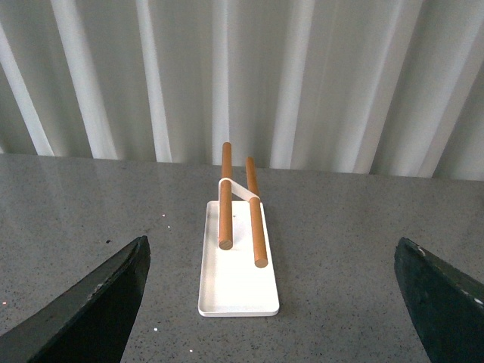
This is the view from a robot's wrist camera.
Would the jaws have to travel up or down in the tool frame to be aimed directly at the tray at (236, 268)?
down
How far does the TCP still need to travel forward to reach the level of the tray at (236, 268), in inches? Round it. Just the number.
10
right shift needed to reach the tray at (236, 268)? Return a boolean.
false
